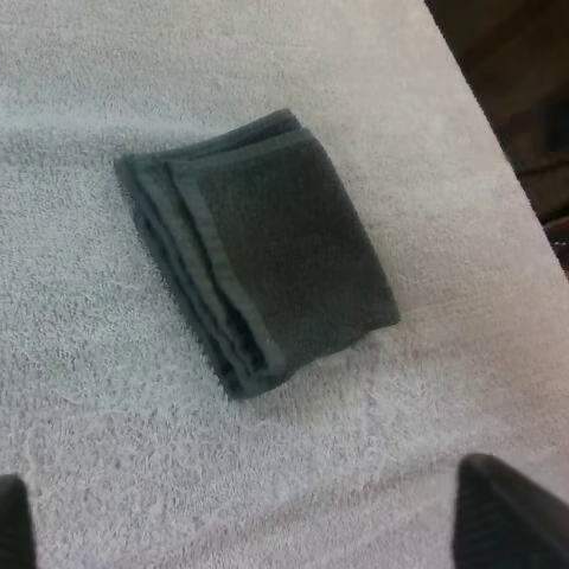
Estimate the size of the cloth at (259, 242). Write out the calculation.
Actual span ≈ 14.8 cm
Edge pixels: (207, 143), (319, 354)
Apparent span = √((319 − 207)² + (354 − 143)²) = 239 px
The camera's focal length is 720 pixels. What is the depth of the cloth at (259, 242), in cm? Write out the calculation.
Distance = focal length × actual span / apparent span = 720 × 14.8 / 239 = 44.6 cm
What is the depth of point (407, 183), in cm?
57.4
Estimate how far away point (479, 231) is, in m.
0.596
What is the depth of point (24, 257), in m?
0.363
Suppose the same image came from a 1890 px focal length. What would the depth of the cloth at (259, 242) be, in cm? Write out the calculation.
Distance = focal length × actual span / apparent span = 1890 × 14.8 / 239 = 117.0 cm
